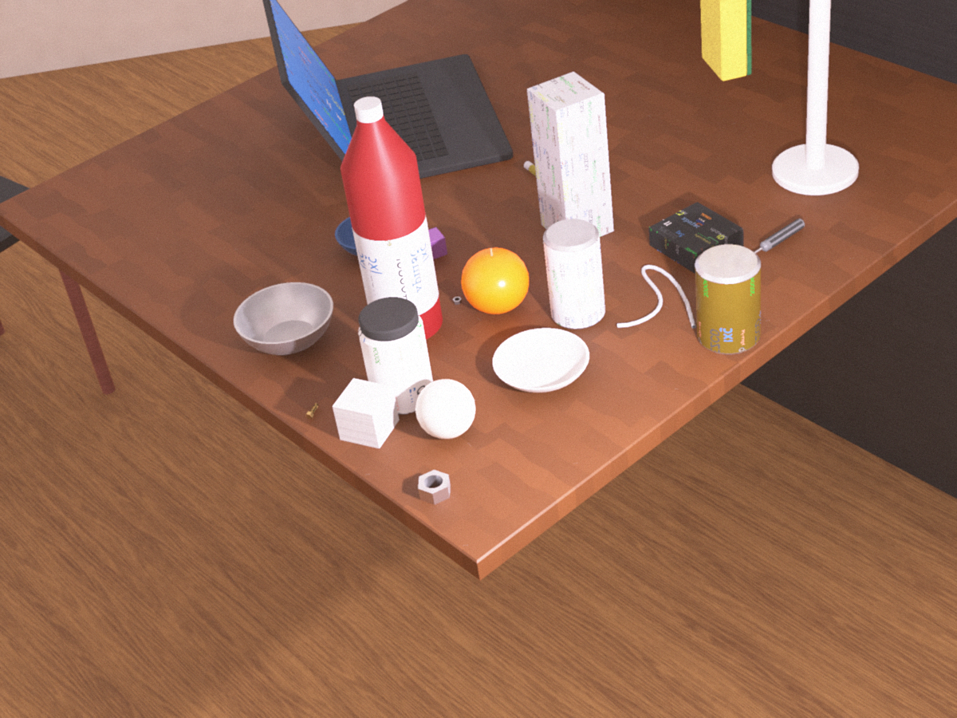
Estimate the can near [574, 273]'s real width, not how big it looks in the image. 0.06 meters
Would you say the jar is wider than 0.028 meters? Yes
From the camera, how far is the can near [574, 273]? 1.76 meters
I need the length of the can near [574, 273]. 0.13 meters
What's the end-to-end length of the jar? 0.14 meters
